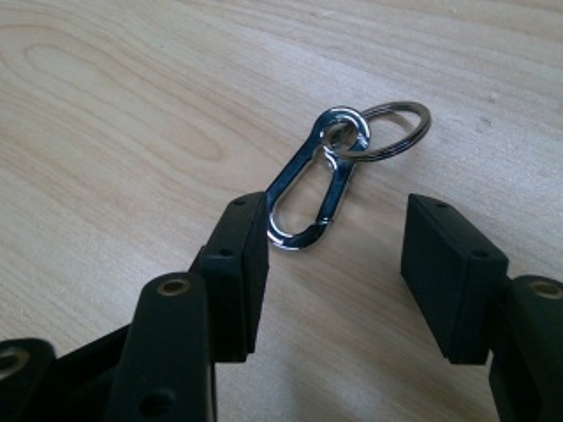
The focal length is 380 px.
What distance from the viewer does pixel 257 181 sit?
0.130 metres

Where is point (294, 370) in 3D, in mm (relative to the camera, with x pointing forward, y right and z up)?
(117, 4, -49)

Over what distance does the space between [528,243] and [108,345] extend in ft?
0.361

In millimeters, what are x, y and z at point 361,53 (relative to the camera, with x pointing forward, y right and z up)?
(130, 28, 54)

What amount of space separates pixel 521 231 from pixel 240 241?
0.085m

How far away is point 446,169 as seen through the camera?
116 millimetres

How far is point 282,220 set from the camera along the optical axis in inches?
4.95

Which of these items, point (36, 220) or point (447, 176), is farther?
point (36, 220)

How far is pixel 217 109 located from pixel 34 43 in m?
0.091

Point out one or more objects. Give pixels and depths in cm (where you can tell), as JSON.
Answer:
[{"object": "silver carabiner", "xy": [312, 192], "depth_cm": 12.5}, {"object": "key ring", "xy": [389, 132]}]

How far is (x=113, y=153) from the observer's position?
14.6cm

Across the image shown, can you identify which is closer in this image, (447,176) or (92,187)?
(447,176)

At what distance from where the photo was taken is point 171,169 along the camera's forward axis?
0.139m

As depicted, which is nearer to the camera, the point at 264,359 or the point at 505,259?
the point at 505,259

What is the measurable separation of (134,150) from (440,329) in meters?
0.119

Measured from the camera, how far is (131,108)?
14.8 centimetres

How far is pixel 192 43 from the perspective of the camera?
14.7 centimetres

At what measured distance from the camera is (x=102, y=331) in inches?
5.28
